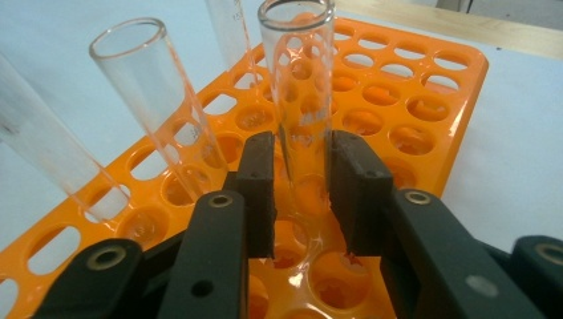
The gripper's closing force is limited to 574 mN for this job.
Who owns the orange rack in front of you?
I can't tell who owns it from the photo.
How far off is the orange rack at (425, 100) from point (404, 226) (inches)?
3.8 inches.
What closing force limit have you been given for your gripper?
My closing force limit is 574 mN.
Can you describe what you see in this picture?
A black gripper is closed around a clear tube over an orange rack full of holes, with other clear tubes standing to the left on a pale surface.
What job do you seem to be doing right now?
I seem to be placing a clear tube into a rack or taking it out.
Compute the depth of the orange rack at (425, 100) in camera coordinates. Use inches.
5.5 inches.
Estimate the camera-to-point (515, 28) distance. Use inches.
11.9 inches.
